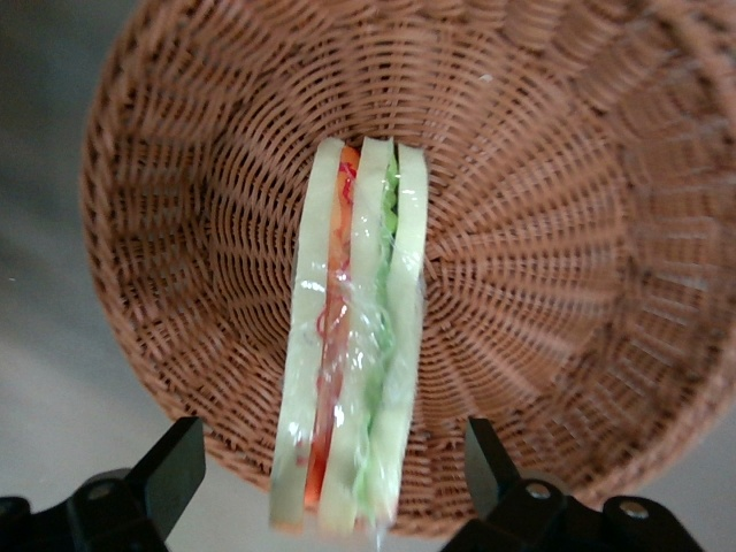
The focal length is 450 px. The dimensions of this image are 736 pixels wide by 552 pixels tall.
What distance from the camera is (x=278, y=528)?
152mm

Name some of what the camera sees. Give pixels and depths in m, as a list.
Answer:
- sandwich (353, 335): 0.161 m
- basket (552, 230): 0.206 m

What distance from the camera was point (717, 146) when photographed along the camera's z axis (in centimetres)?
15.6

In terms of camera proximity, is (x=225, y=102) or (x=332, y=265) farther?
(x=225, y=102)

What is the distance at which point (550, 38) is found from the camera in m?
0.17

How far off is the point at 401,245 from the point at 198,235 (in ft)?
0.41

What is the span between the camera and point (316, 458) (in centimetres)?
15.4

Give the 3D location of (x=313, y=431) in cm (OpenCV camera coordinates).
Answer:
(-2.0, 5.2, 15.4)

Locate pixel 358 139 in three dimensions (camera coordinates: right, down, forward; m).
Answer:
(-0.006, -0.066, 0.206)

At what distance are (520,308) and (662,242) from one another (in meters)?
0.07

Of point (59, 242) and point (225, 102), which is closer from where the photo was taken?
point (225, 102)

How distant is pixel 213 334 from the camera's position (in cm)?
25.6

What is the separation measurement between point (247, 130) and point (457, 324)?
14.3 cm

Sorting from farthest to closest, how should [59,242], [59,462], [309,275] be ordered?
[59,462]
[59,242]
[309,275]

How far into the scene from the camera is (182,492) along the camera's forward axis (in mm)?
132

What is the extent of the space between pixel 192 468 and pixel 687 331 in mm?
200

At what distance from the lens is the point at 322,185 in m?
0.18

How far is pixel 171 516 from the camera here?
12.5 centimetres
